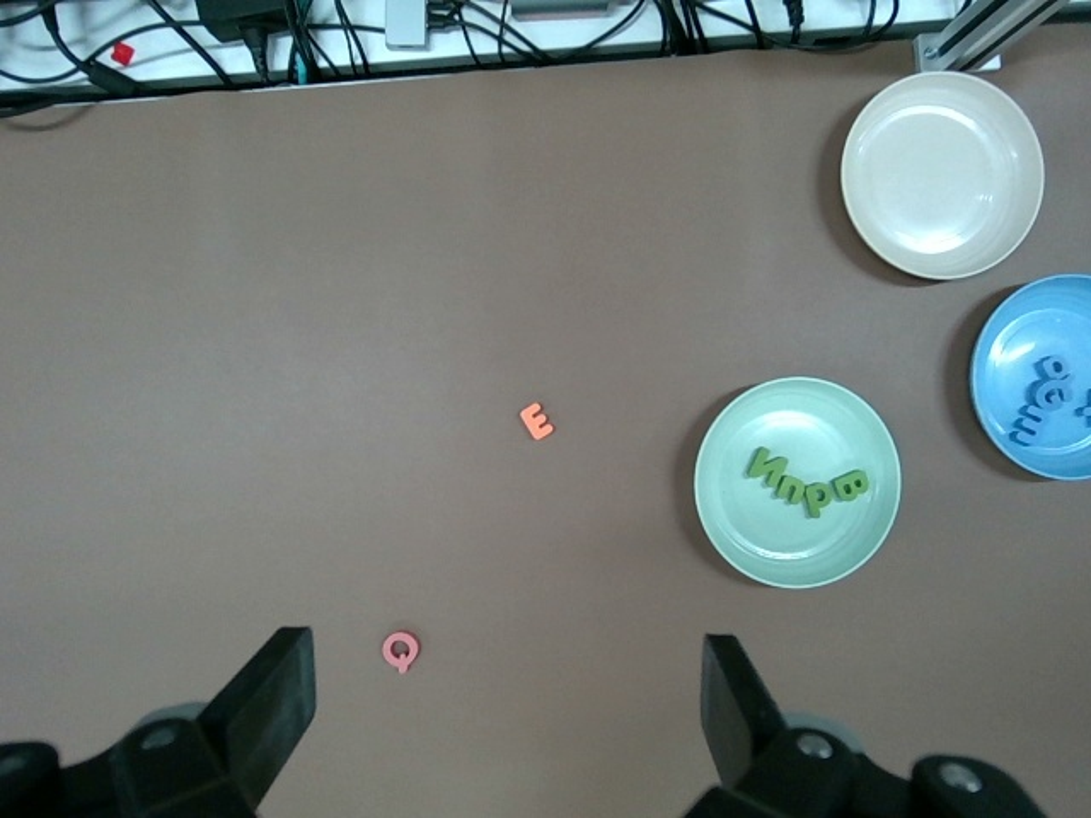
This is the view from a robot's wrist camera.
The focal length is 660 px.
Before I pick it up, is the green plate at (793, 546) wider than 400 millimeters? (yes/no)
No.
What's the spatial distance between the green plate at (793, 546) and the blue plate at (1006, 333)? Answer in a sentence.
The Euclidean distance from the green plate at (793, 546) to the blue plate at (1006, 333) measures 297 millimeters.
